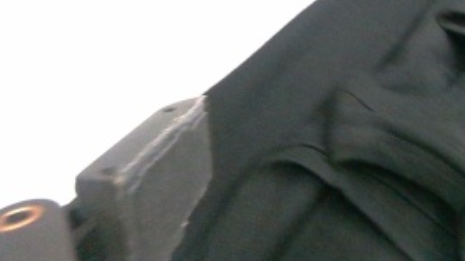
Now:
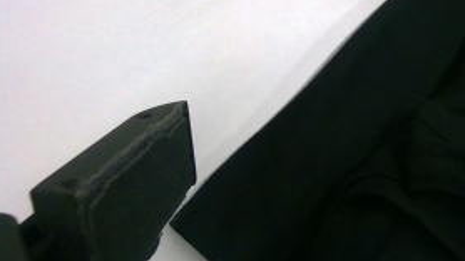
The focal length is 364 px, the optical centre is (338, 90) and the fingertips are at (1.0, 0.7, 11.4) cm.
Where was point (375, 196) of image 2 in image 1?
[297, 165]
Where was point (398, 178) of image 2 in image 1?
[323, 149]
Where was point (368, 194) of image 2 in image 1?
[290, 164]
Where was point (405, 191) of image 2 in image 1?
[329, 162]
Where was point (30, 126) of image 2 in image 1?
out of view
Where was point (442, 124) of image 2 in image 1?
[371, 96]
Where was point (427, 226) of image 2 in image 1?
[347, 195]
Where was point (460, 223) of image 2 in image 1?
[383, 193]
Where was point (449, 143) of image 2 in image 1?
[375, 113]
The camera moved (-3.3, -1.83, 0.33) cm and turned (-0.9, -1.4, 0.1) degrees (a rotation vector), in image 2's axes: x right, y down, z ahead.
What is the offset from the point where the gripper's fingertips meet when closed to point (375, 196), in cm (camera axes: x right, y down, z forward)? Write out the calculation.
In image 1: (297, 165)
Lens distortion: small
Without the rotation = (297, 165) rotated by (0.9, 1.4, -0.1) degrees = (306, 159)
Shift in x = 306 - 375 = -69 px
Pixels from centre = 306 - 338 = -32 px
Depth = (focal length · move right - pixels from centre · move ahead) / shift = (364 · (-3.3) - (-32) · 0.33) / (-69) = (-1201.2 - (-10.56)) / (-69) = -1190.64 / (-69) = 17.3 cm
Right of the camera = (x - centre x) · depth / focal length = (375 - 338) · 17.3 / 364 = 1.8 cm
Down from the camera = (y - centre y) · depth / focal length = (196 - 90) · 17.3 / 364 = 5.0 cm
From the fingertips = (right, down, depth) - fingertips = (1.8, 5.0, 17.3) - (1.0, 0.7, 11.4) = (0.8, 4.3, 5.9) cm
Between the fingers? no
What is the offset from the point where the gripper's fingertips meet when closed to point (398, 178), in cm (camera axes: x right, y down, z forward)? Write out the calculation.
In image 1: (323, 149)
Lens distortion: small
Without the rotation = (323, 149) rotated by (0.9, 1.4, -0.1) degrees = (332, 143)
Shift in x = 332 - 398 = -66 px
Pixels from centre = 332 - 338 = -6 px
Depth = (focal length · move right - pixels from centre · move ahead) / shift = (364 · (-3.3) - (-6) · 0.33) / (-66) = (-1201.2 - (-1.98)) / (-66) = -1199.22 / (-66) = 18.2 cm
Right of the camera = (x - centre x) · depth / focal length = (398 - 338) · 18.2 / 364 = 3.0 cm
Down from the camera = (y - centre y) · depth / focal length = (178 - 90) · 18.2 / 364 = 4.4 cm
From the fingertips = (right, down, depth) - fingertips = (3.0, 4.4, 18.2) - (1.0, 0.7, 11.4) = (2.0, 3.7, 6.8) cm
Between the fingers? no
